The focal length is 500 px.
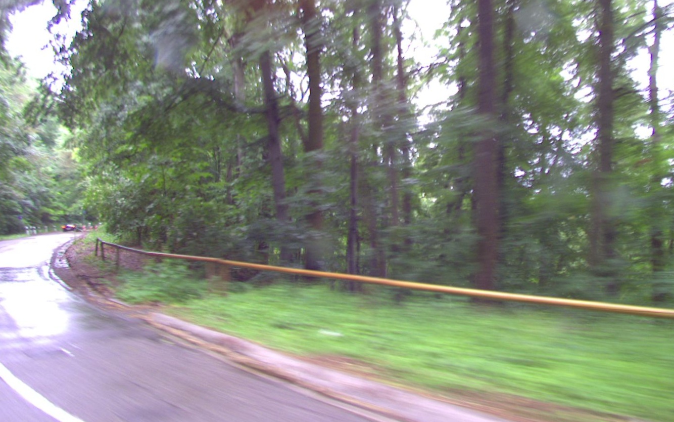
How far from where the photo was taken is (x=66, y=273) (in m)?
16.3

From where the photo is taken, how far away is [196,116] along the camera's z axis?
2203 centimetres

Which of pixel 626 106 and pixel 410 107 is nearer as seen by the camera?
pixel 410 107

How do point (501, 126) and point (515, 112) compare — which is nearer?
point (501, 126)

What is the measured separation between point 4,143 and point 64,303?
36931 millimetres

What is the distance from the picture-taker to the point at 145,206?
29435mm

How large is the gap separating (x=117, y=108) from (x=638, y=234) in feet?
94.1

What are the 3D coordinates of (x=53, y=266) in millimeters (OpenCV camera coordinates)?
(-9987, 1922, 18653)

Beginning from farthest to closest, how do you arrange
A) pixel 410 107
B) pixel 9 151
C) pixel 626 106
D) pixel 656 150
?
pixel 9 151 > pixel 656 150 > pixel 626 106 > pixel 410 107

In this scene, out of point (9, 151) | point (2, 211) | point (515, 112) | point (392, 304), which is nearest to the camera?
point (515, 112)

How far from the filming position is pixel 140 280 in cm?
1278

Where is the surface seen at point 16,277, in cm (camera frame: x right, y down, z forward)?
(-900, 183, 1494)

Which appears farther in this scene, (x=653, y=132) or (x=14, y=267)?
(x=653, y=132)

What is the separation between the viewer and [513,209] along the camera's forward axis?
17167 mm

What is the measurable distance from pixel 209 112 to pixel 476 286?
14.0 metres

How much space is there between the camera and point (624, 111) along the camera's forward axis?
21479 millimetres

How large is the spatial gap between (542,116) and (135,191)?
20.1 meters

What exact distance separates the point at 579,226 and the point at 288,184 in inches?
538

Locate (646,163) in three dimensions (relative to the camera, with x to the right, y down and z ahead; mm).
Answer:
(13930, -2069, 21739)

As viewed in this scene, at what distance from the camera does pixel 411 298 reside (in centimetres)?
1269

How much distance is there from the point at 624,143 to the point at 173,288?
19.5 m

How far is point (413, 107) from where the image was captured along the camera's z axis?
10989mm

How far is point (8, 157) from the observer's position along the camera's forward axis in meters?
40.7
